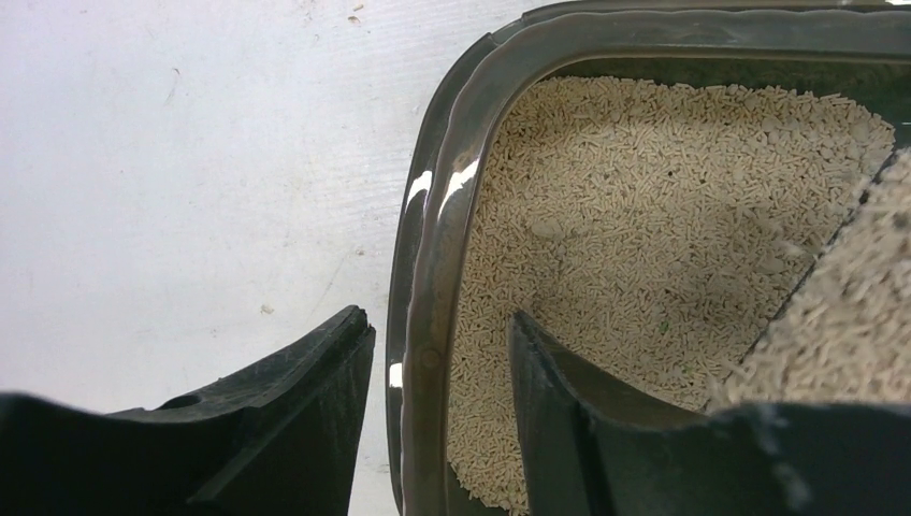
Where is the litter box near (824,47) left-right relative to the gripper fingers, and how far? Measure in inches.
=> 4.6 inches right to line up with the litter box near (824,47).
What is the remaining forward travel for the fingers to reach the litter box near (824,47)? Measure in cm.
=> 5.9 centimeters forward.
